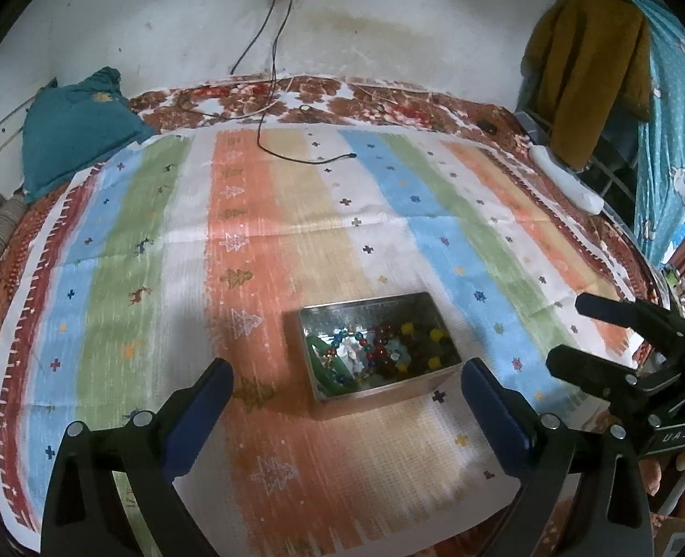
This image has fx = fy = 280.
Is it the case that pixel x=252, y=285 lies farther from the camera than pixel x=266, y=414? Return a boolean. true
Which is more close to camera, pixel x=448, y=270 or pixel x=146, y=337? pixel x=146, y=337
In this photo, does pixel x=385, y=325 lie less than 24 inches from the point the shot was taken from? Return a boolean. true
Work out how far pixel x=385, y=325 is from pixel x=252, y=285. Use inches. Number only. 6.6
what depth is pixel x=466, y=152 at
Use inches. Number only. 31.3
